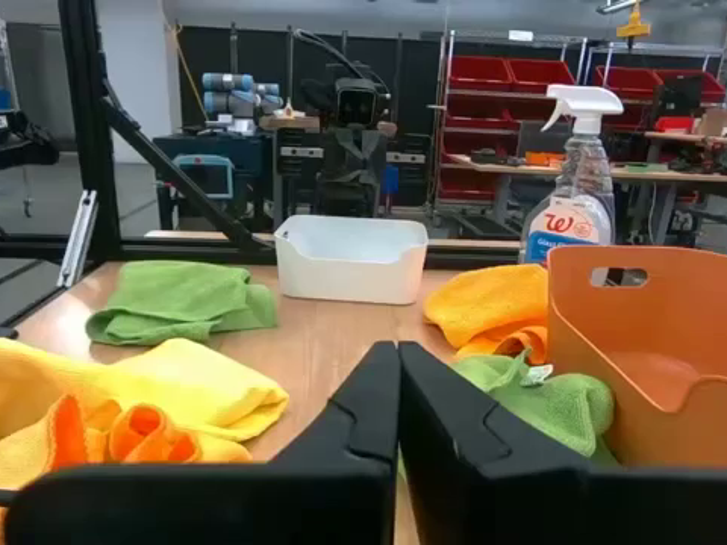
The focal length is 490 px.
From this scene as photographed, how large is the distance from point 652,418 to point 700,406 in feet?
0.135

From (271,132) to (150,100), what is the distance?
235.5 centimetres

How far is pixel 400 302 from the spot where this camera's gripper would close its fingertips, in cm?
49.7

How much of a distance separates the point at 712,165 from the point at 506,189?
4.602ft

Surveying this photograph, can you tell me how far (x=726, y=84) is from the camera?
13.318 ft

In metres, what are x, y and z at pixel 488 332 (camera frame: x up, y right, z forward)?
(-0.062, 0.129, 0.514)

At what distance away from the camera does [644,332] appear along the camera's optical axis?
0.496 m

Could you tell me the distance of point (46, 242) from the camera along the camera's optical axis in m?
0.734

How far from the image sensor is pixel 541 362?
48.0 centimetres

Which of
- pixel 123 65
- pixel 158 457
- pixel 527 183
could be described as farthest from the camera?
pixel 123 65

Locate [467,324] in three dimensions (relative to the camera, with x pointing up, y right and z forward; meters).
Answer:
(-0.054, 0.107, 0.511)

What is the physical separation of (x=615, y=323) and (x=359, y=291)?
278mm

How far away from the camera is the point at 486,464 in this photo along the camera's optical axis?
5.9cm

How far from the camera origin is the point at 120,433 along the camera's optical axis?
0.234 m

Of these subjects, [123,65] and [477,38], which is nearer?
[477,38]

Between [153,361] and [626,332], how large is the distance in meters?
0.451

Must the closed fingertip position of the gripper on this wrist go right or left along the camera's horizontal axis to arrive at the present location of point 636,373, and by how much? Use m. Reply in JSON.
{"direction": "right", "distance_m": 0.256}

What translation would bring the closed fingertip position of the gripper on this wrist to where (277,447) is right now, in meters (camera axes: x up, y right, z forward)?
(-0.109, -0.071, 0.248)

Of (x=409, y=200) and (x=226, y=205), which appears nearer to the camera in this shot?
(x=226, y=205)

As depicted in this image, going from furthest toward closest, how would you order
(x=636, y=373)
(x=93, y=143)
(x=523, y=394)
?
1. (x=93, y=143)
2. (x=636, y=373)
3. (x=523, y=394)

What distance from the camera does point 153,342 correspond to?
1.592ft

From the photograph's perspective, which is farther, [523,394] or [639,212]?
[639,212]

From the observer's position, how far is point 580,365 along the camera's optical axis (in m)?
0.393

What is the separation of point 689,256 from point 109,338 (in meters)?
0.573

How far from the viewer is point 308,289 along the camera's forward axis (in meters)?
0.613

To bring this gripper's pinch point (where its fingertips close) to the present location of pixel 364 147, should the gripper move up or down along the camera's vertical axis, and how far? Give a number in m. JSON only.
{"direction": "up", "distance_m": 0.158}

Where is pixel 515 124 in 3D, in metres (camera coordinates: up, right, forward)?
(1.128, 1.161, 3.784)
